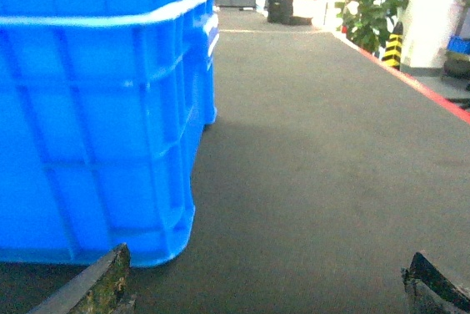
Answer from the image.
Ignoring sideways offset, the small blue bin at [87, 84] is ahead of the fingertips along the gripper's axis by 101 mm.
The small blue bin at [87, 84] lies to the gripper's left.
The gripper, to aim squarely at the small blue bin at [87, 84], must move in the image up.
